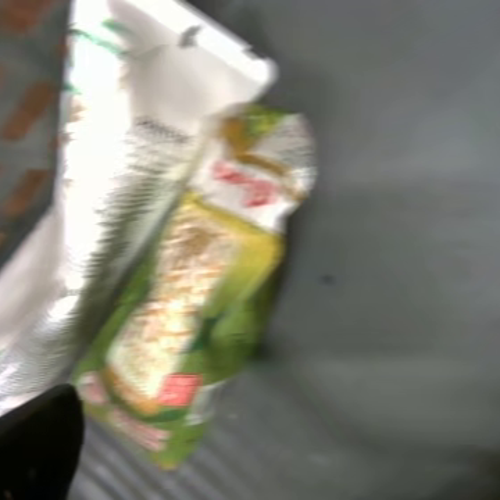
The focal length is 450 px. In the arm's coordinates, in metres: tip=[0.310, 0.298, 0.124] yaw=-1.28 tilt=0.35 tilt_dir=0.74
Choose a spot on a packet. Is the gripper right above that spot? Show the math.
Packet: at (175, 340)
Spot straight below the gripper: (328, 296)
Offset right in the image ≈ -0.046 m
Offset up in the image ≈ -0.004 m
Image right, in the arm's axes = (cos(yaw), sin(yaw)) = (cos(-1.28), sin(-1.28)) = (0.287, -0.958)
Image up, in the arm's axes = (-sin(yaw), cos(yaw)) = (0.958, 0.287)
Move = offset right × image right + offset up × image up = -0.046 × (0.287, -0.958) + (-0.004) × (0.958, 0.287) = (-0.017, 0.043) m
Target = tip + move = (0.310, 0.298) + (-0.017, 0.043) = (0.293, 0.341) m
Distance to move = √((-0.017)² + 0.043²) = 0.046 m
Lined up (within 0.02 m)? 0.046 ≥ 0.02, so no
